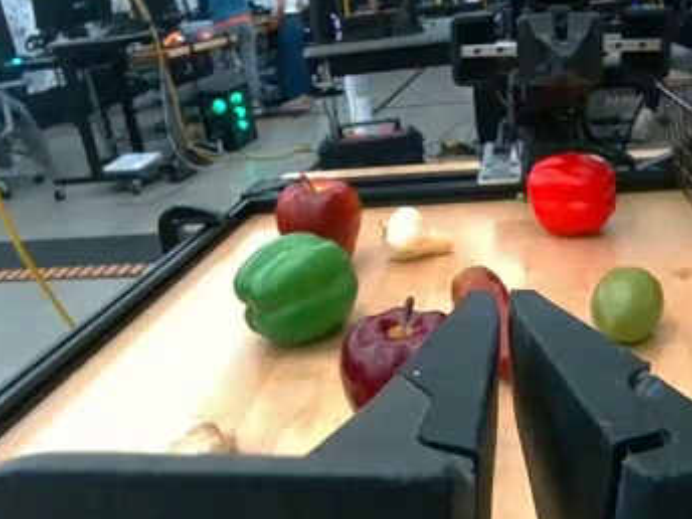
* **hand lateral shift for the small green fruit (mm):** right by 111
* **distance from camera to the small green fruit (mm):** 440
